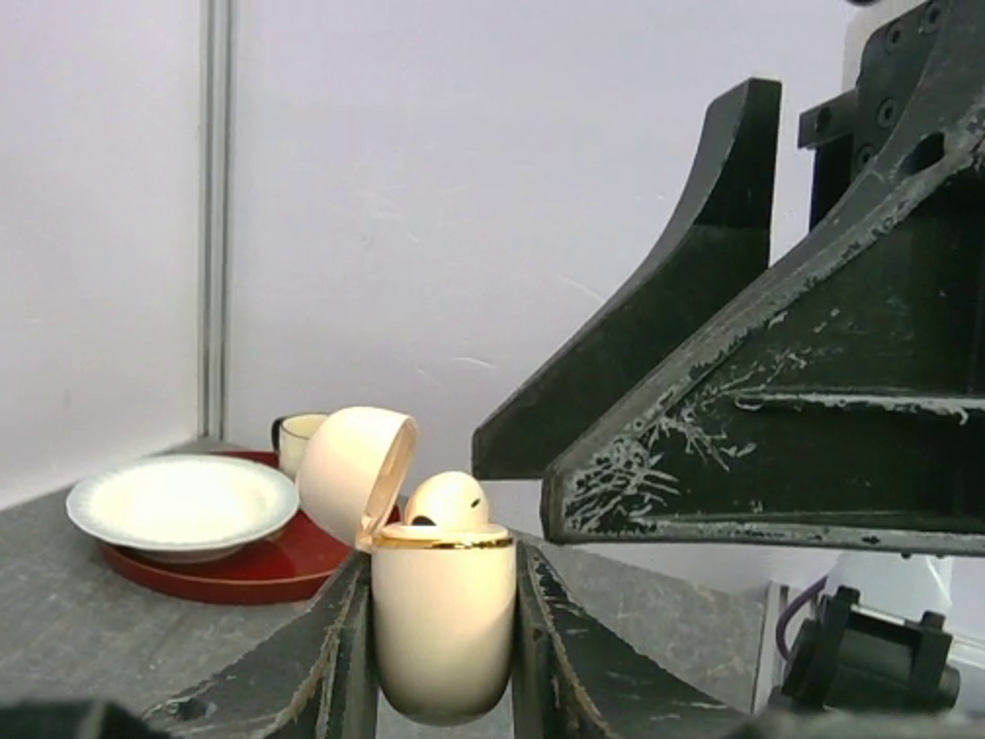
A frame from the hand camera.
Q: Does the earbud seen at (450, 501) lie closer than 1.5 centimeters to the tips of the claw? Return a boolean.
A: False
